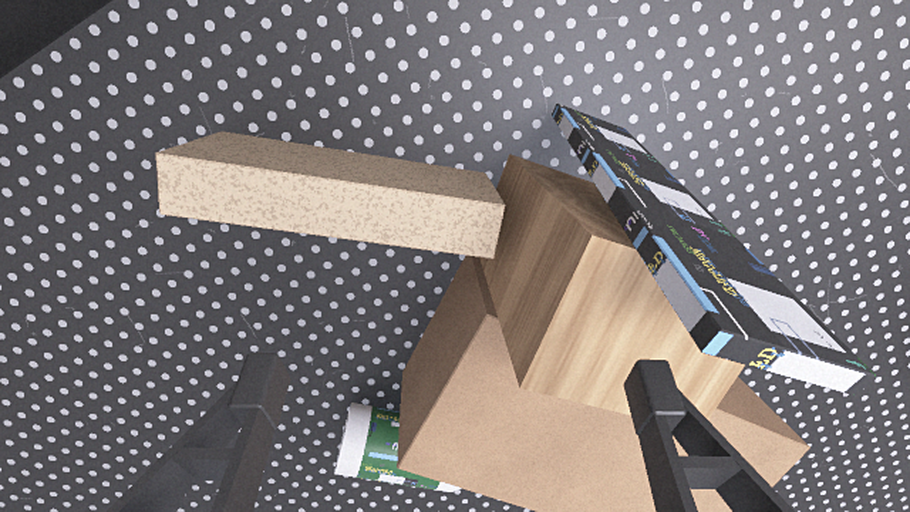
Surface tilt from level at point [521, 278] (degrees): 90 degrees
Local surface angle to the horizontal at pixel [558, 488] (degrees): 0 degrees
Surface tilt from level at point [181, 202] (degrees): 0 degrees
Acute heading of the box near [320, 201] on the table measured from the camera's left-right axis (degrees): 10 degrees
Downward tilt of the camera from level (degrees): 67 degrees
